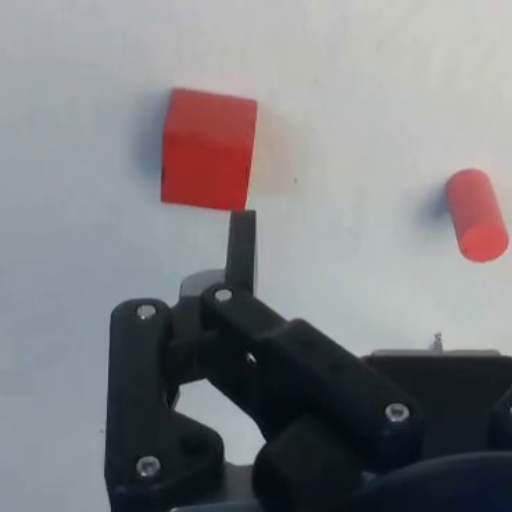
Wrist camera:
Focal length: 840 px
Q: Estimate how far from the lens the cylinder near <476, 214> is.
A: Looks like 50 cm.
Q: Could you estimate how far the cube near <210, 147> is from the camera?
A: Roughly 47 cm from the viewpoint.
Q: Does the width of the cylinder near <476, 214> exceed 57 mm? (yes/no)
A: no
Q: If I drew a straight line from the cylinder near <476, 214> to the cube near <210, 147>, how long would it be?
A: About 16 cm apart.
